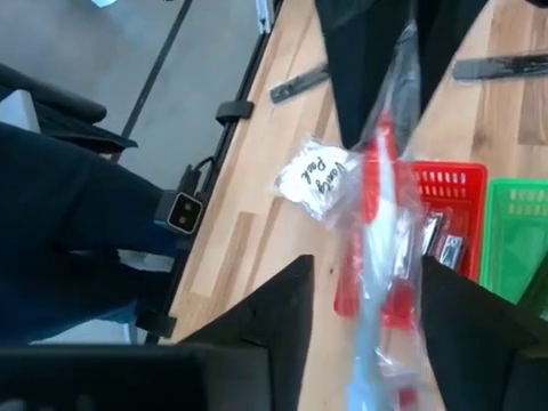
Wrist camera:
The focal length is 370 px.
To center the gripper's aim on the packet located at (x=377, y=217), which vertical direction in the camera picture? Return JSON. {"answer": "up"}
Would the gripper still be short of the red basket located at (x=449, y=187) after advancing 200 mm in the direction it points? Return JSON. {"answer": true}
My fingers vs the red basket located at (x=449, y=187): how far apart, left to right in mm? Return JSON. Count left as positive. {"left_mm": -106}
Sideways move to line up with the packet located at (x=377, y=217), please. Use mm. Return JSON. Positive means left. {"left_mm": -2}
